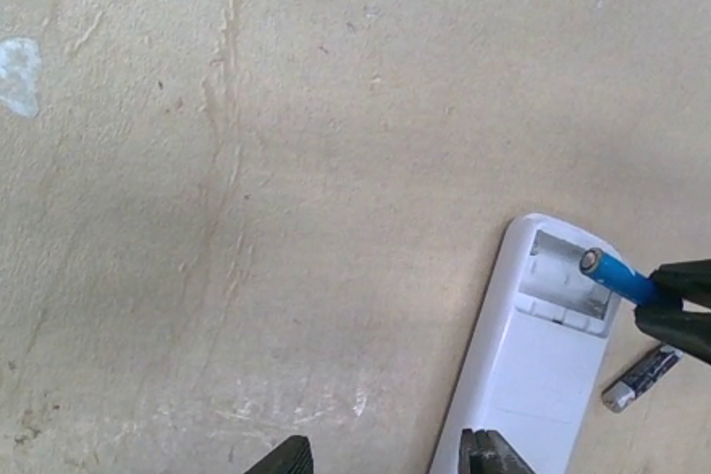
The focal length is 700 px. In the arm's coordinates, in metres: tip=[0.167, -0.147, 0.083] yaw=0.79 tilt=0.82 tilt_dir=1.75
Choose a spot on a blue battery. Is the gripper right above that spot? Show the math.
Blue battery: pixel (610, 272)
Spot straight below the gripper: (274, 363)
Error right in the image ~ 0.103 m
Error up in the image ~ 0.026 m
Image right, in the arm's axes = (cos(yaw), sin(yaw)) = (cos(0.79), sin(0.79)) = (0.704, 0.710)
Image up, in the arm's axes = (-sin(yaw), cos(yaw)) = (-0.710, 0.704)
Move = error right * image right + error up * image up = 0.103 * (0.704, 0.710) + 0.026 * (-0.710, 0.704) = (0.054, 0.091) m
Goal = tip + move = (0.167, -0.147) + (0.054, 0.091) = (0.221, -0.056) m
Distance to move = sqrt(0.054**2 + 0.091**2) = 0.106 m
Lined up (within 0.02 m)? 0.106 >= 0.02, so no
